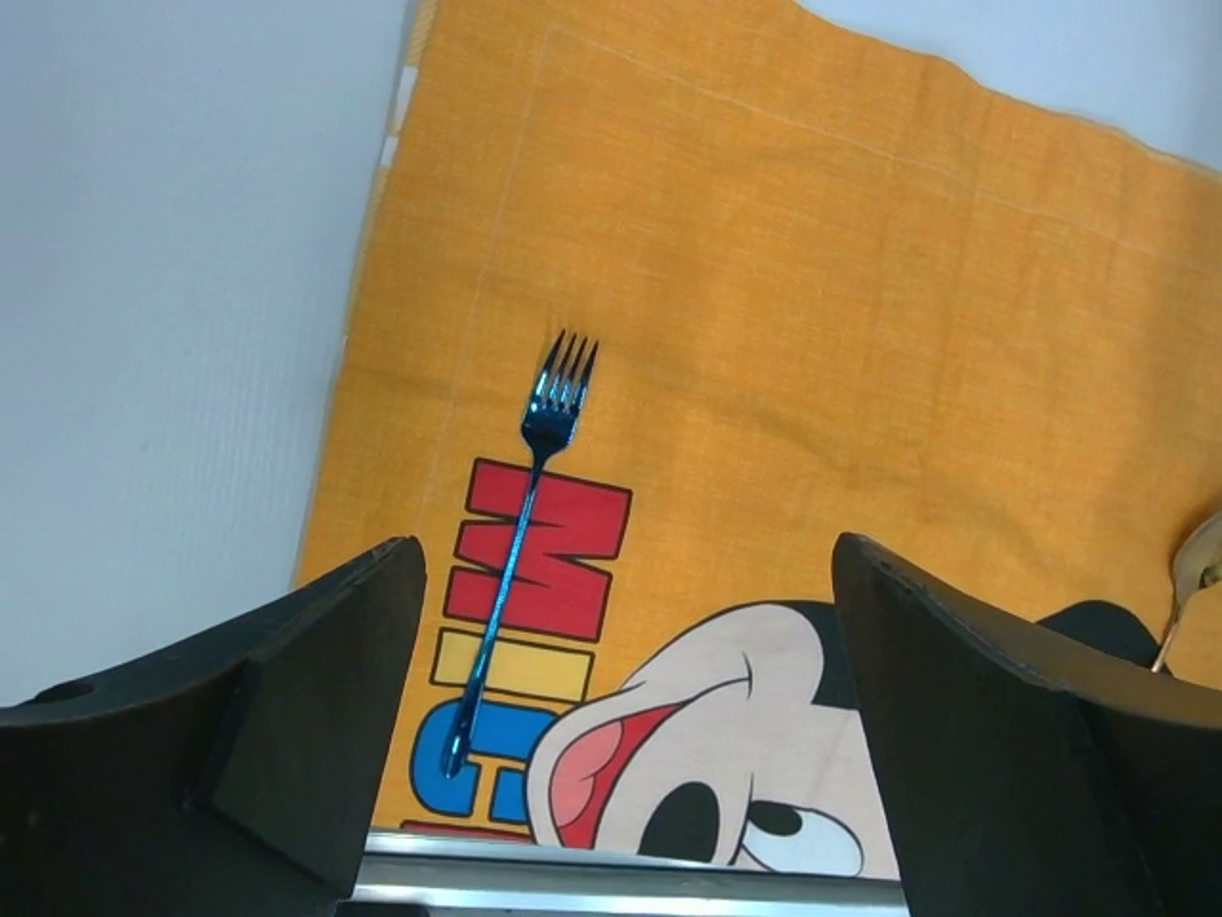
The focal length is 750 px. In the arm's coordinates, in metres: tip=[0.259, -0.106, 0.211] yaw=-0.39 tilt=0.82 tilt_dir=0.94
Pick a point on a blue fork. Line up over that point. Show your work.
Blue fork: pixel (516, 554)
Where the gripper would land: (526, 469)
Error right in the image ~ -0.005 m
Error up in the image ~ -0.039 m
Image right, in the arm's axes = (cos(yaw), sin(yaw)) = (cos(-0.39), sin(-0.39)) = (0.925, -0.380)
Image up, in the arm's axes = (-sin(yaw), cos(yaw)) = (0.380, 0.925)
Move = error right * image right + error up * image up = -0.005 * (0.925, -0.380) + (-0.039) * (0.380, 0.925) = (-0.019, -0.034) m
New position = tip + move = (0.259, -0.106) + (-0.019, -0.034) = (0.240, -0.140) m
Length of the move = sqrt((-0.019)**2 + (-0.034)**2) = 0.039 m
Lined up before moving (within 0.02 m)? 0.039 >= 0.02, so no
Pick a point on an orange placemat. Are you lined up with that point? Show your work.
Orange placemat: pixel (860, 323)
Where the gripper would land: (526, 469)
Error right in the image ~ 0.162 m
Error up in the image ~ 0.068 m
Image right, in the arm's axes = (cos(yaw), sin(yaw)) = (cos(-0.39), sin(-0.39)) = (0.925, -0.380)
Image up, in the arm's axes = (-sin(yaw), cos(yaw)) = (0.380, 0.925)
Move = error right * image right + error up * image up = 0.162 * (0.925, -0.380) + 0.068 * (0.380, 0.925) = (0.176, 0.001) m
New position = tip + move = (0.259, -0.106) + (0.176, 0.001) = (0.435, -0.105) m
Length of the move = sqrt(0.176**2 + 0.001**2) = 0.176 m
Lined up (within 0.02 m)? 0.176 >= 0.02, so no
